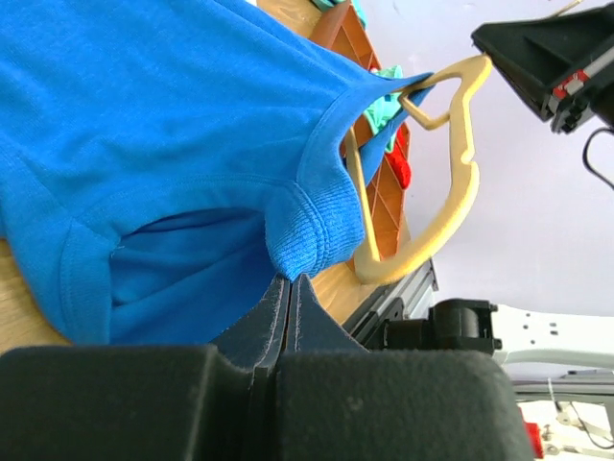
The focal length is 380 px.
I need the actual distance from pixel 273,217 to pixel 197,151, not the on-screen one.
0.112 meters.

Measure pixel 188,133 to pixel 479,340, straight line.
0.390 meters.

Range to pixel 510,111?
0.668 meters.

